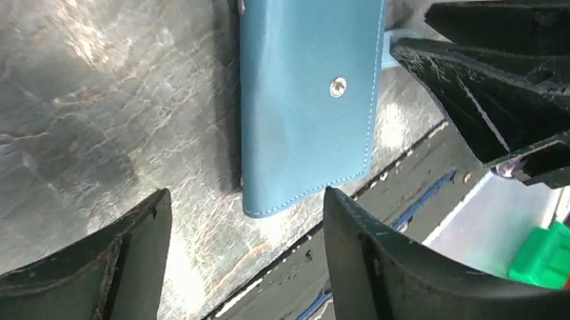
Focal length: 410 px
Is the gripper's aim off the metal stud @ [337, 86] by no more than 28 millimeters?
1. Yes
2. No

2

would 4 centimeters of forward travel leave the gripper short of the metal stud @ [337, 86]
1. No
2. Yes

2

